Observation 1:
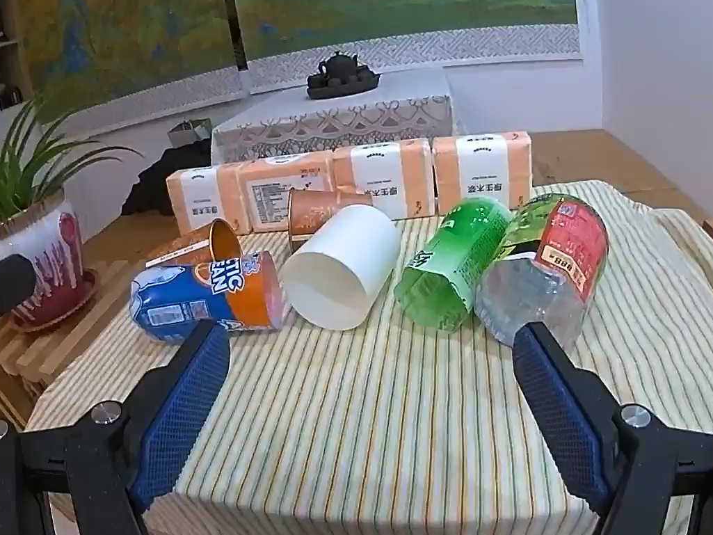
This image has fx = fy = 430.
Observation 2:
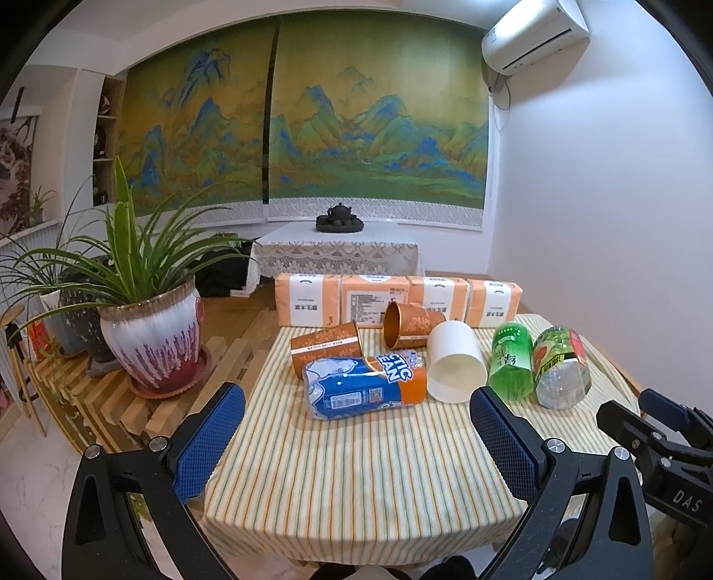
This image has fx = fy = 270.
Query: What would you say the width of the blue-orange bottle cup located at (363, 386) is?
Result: Approximately 0.060 m
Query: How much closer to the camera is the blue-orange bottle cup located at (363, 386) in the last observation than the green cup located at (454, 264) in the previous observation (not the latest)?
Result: 0.042 m
